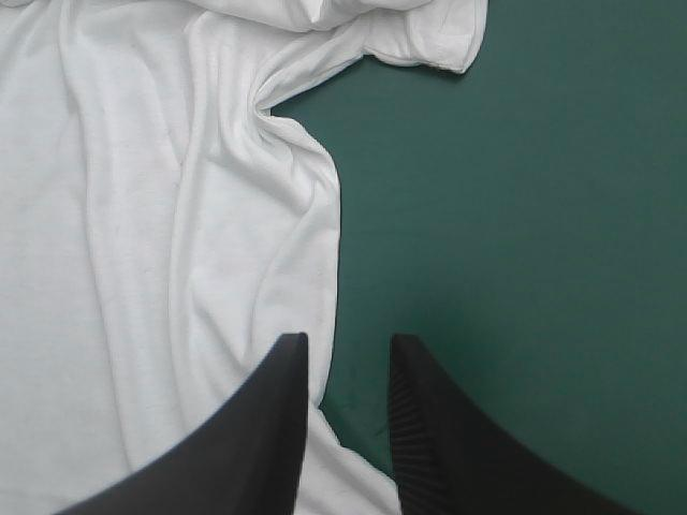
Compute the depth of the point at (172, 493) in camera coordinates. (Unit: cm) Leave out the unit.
6
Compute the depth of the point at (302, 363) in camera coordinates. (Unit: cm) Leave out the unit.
11
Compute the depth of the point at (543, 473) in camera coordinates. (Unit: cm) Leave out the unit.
7
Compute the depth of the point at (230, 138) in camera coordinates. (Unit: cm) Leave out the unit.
34
